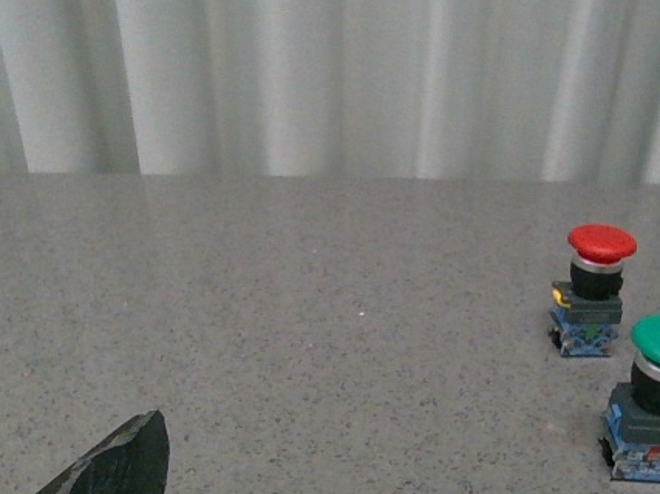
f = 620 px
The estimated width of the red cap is 3.6 centimeters.
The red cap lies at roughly 35.3 centimeters from the camera.
